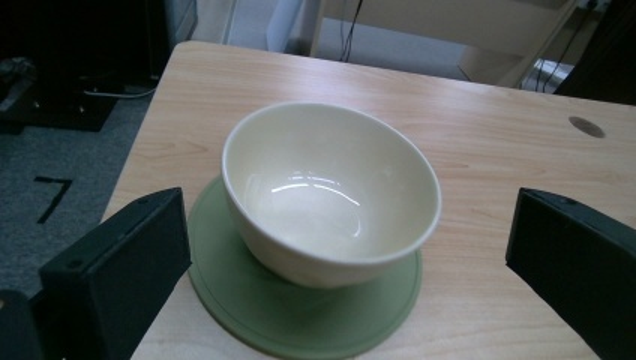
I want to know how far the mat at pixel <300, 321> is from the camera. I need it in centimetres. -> About 17.8 cm from the camera.
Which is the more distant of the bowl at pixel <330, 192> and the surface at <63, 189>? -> the surface at <63, 189>
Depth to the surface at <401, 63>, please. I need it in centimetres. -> It's about 193.6 cm away.
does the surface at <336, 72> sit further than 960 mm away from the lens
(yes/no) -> no
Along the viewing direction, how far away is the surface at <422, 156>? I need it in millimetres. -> Looks like 198 mm.
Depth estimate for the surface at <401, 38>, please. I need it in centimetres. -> That's 222.4 cm.
